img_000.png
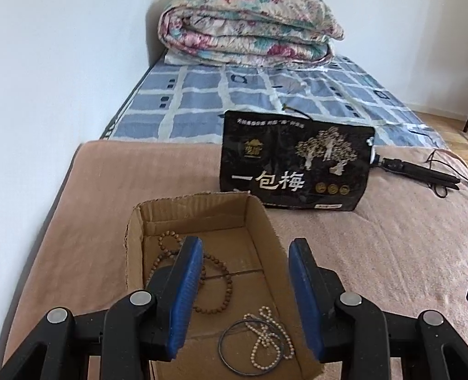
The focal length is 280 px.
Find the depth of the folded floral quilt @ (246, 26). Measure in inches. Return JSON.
{"estimate_in": 37.9}

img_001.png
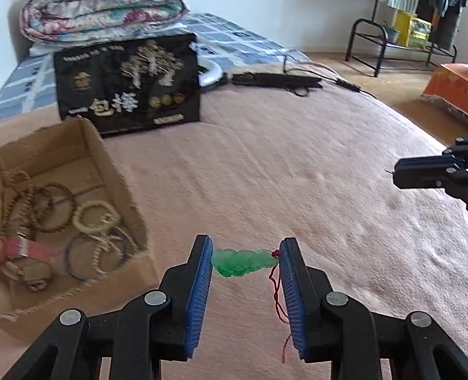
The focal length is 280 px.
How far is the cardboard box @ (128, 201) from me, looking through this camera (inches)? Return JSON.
{"estimate_in": 10.5}

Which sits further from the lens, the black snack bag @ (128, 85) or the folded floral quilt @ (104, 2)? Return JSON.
{"estimate": "folded floral quilt"}

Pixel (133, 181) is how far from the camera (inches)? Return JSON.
{"estimate_in": 14.0}

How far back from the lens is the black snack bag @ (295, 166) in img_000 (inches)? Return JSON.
{"estimate_in": 16.7}

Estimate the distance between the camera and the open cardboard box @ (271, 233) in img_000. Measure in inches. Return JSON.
{"estimate_in": 13.5}

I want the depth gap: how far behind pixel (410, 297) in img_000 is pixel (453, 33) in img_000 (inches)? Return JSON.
{"estimate_in": 38.7}

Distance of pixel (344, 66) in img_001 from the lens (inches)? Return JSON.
{"estimate_in": 72.1}

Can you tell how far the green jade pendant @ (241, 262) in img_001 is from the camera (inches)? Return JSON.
{"estimate_in": 4.8}

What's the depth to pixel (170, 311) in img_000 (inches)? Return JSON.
{"estimate_in": 3.0}

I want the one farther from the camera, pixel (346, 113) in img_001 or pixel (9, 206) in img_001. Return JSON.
{"estimate": "pixel (346, 113) in img_001"}

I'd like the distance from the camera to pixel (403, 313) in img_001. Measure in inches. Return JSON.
{"estimate_in": 9.3}

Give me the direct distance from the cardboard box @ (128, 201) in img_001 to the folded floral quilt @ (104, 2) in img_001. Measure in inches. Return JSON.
{"estimate_in": 40.4}

